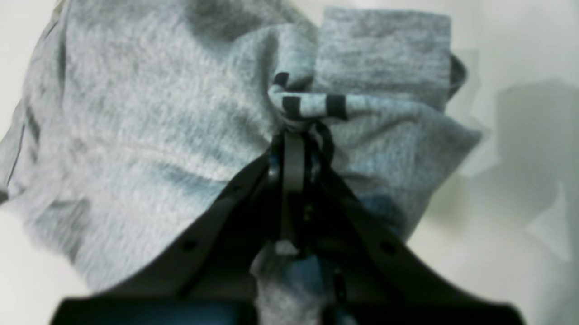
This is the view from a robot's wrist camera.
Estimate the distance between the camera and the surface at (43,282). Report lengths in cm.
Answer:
17.8 cm
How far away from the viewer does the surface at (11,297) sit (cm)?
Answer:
19.8 cm
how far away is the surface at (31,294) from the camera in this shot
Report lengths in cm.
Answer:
18.5 cm
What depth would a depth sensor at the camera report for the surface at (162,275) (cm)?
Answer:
5.4 cm
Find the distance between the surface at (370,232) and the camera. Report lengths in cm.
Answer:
6.8 cm
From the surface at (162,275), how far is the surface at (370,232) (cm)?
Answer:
5.3 cm
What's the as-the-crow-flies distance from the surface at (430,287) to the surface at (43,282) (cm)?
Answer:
25.7 cm
